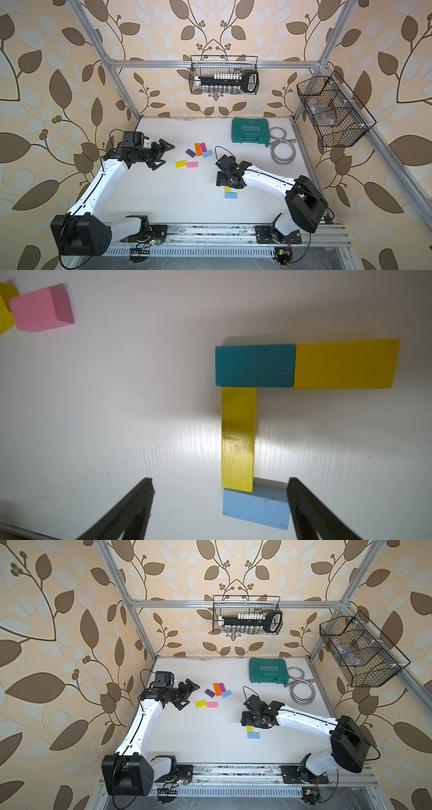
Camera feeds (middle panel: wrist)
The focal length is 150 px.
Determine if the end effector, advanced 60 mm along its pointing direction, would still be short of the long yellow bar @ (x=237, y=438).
no
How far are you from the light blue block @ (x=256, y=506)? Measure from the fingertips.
About 69 mm straight-line.
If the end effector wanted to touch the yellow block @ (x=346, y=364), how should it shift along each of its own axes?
89 mm right, 64 mm up and 43 mm forward, gripper frame.
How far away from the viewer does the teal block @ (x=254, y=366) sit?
Depth: 118 mm.
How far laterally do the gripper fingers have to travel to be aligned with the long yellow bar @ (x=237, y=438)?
That's 17 mm right.
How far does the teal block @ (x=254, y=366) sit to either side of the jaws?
That's 28 mm right.
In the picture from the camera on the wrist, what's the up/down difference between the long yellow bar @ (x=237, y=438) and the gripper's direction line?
The long yellow bar @ (x=237, y=438) is 3 mm up.
